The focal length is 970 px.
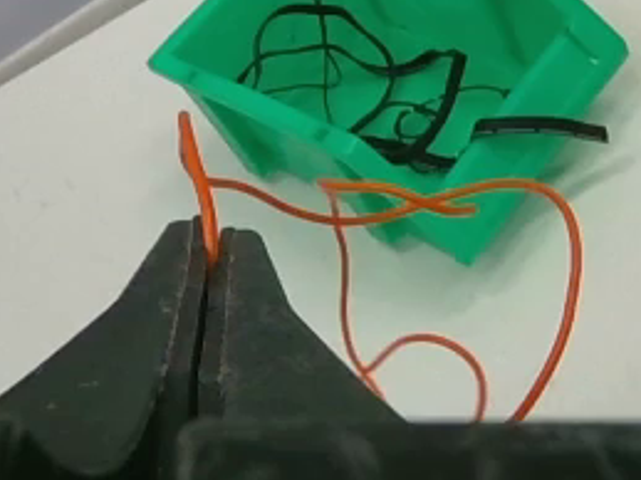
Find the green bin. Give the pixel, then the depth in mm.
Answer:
[545,38], 417 mm

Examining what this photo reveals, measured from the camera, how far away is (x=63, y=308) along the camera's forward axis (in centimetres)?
50.7

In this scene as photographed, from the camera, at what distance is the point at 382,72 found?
0.491 meters

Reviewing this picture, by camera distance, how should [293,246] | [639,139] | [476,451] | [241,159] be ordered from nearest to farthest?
[476,451] → [639,139] → [293,246] → [241,159]

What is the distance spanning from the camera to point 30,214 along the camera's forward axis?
56.5cm

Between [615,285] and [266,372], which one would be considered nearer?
[266,372]

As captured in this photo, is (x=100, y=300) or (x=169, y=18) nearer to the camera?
(x=100, y=300)

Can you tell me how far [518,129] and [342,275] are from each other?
10.7 cm

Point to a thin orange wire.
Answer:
[572, 273]

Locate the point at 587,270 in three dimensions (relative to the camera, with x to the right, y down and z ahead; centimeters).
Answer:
(10.4, 1.1, 39.1)

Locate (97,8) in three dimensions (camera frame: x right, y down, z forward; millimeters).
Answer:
(-161, -167, 678)

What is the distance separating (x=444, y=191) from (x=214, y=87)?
0.384ft

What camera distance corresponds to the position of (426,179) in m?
0.446

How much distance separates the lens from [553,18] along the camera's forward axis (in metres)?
0.405

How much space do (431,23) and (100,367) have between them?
0.401 m

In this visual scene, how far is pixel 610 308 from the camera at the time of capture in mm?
378

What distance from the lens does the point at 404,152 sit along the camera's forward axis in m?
0.446

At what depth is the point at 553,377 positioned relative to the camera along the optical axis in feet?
1.224

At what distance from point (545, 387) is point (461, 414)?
3.3cm
